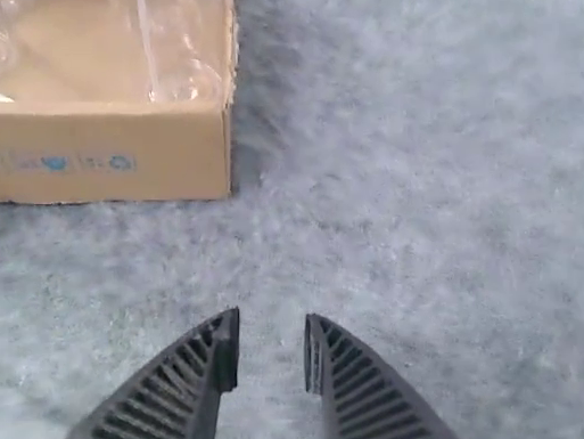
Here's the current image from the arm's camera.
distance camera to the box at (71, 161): 0.187 meters
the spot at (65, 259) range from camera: 0.202 meters
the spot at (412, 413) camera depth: 0.094 meters
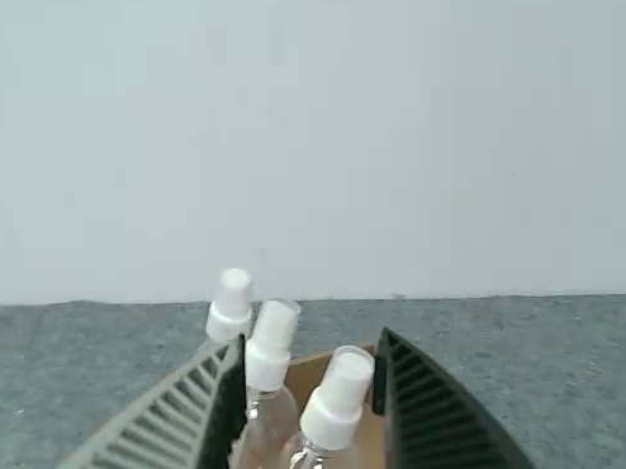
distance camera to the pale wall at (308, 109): 0.501 meters
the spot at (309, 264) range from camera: 0.562 meters
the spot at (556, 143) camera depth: 0.556 meters
